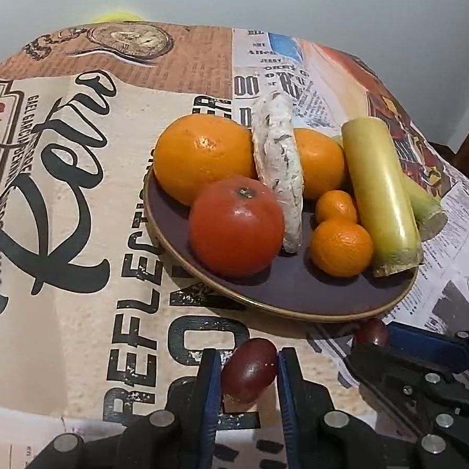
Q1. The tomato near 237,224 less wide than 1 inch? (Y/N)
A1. N

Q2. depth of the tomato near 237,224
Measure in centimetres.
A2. Looks like 14.1 centimetres.

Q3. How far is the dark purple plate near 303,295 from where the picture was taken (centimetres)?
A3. 17.3 centimetres or so.

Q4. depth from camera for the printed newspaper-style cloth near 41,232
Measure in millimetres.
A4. It's roughly 164 millimetres from the lens.

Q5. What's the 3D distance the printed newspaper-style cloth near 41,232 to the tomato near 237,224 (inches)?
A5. 4.9 inches

